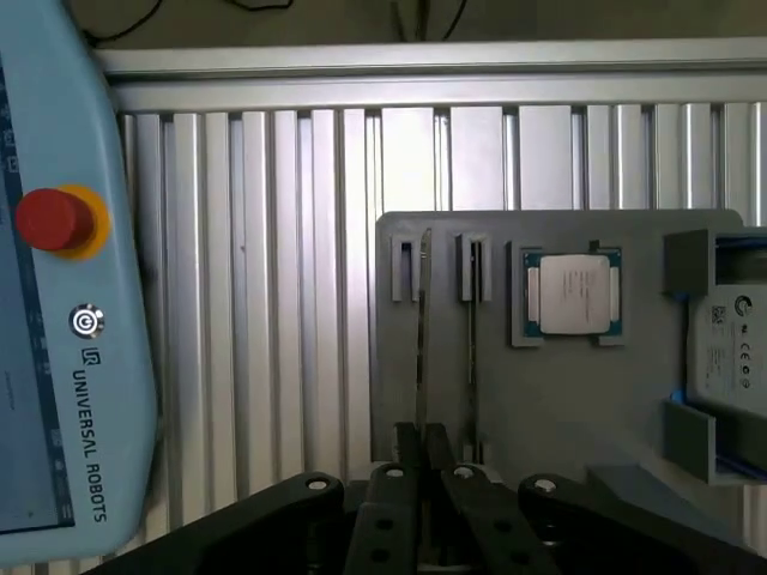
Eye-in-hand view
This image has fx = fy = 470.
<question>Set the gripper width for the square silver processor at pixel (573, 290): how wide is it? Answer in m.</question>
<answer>Around 0.048 m across.</answer>
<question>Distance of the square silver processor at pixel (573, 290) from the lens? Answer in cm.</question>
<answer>Depth: 25.1 cm.</answer>
